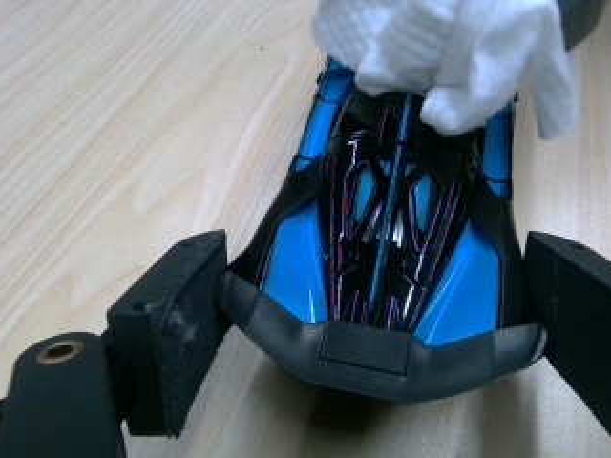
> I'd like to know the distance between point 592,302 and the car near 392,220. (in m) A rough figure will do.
around 0.04 m
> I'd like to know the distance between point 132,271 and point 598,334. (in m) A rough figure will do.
around 0.13 m
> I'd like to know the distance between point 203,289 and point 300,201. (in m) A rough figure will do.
around 0.03 m
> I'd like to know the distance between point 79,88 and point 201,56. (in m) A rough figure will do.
around 0.06 m
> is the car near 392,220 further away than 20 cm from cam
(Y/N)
N
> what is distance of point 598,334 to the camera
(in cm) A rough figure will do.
around 7 cm
